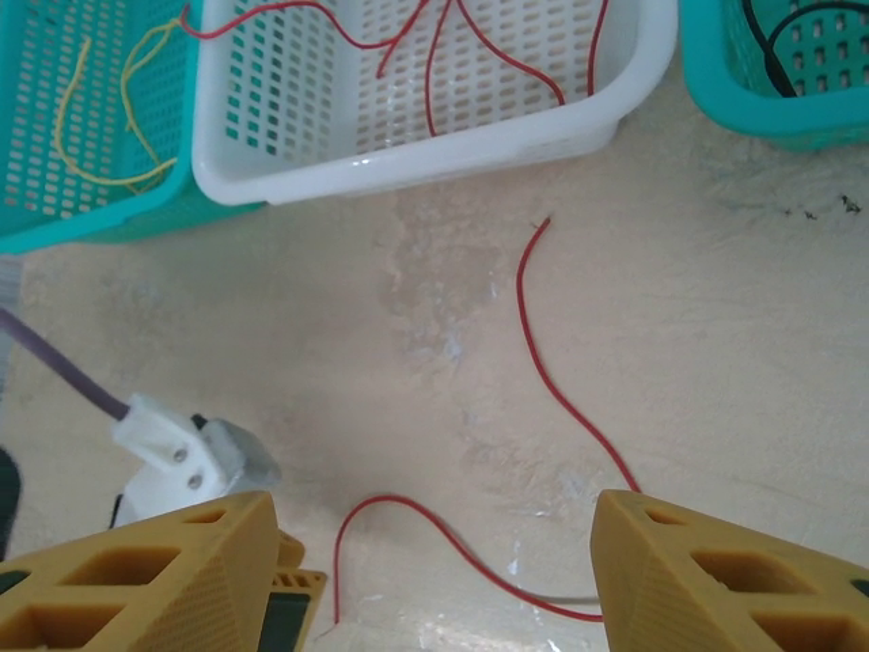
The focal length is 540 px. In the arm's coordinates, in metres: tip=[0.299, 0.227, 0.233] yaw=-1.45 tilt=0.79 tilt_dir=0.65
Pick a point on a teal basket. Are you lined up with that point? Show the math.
Teal basket: at (822, 50)
Going straight down, the gripper lands at: (623, 458)
Error right in the image ≈ 0.109 m
Error up in the image ≈ 0.202 m
Image right, in the arm's axes = (cos(yaw), sin(yaw)) = (cos(-1.45), sin(-1.45)) = (0.121, -0.993)
Image up, in the arm's axes = (-sin(yaw), cos(yaw)) = (0.993, 0.121)
Move = error right × image right + error up × image up = 0.109 × (0.121, -0.993) + 0.202 × (0.993, 0.121) = (0.214, -0.084) m
Goal = tip + move = (0.299, 0.227) + (0.214, -0.084) = (0.513, 0.143) m
Length of the move = √(0.214² + (-0.084)²) = 0.230 m
Lined up (within 0.02 m)? 0.230 ≥ 0.02, so no
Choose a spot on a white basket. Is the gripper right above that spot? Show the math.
White basket: at (296, 121)
Going straight down, the gripper lands at: (623, 458)
Error right in the image ≈ -0.193 m
Error up in the image ≈ 0.222 m
Image right, in the arm's axes = (cos(yaw), sin(yaw)) = (cos(-1.45), sin(-1.45)) = (0.121, -0.993)
Image up, in the arm's axes = (-sin(yaw), cos(yaw)) = (0.993, 0.121)
Move = error right × image right + error up × image up = -0.193 × (0.121, -0.993) + 0.222 × (0.993, 0.121) = (0.197, 0.219) m
Goal = tip + move = (0.299, 0.227) + (0.197, 0.219) = (0.496, 0.446) m
Length of the move = √(0.197² + 0.219²) = 0.295 m
Lined up (within 0.02 m)? 0.295 ≥ 0.02, so no
